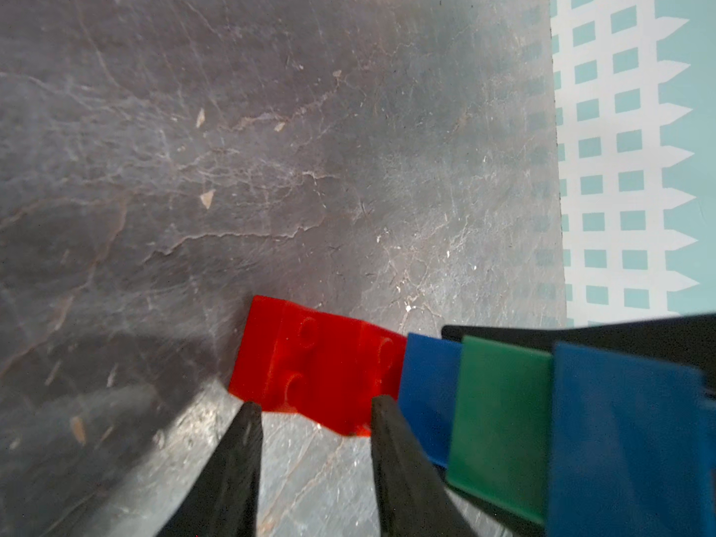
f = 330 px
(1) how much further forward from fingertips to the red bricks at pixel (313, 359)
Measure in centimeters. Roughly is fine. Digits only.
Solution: 2
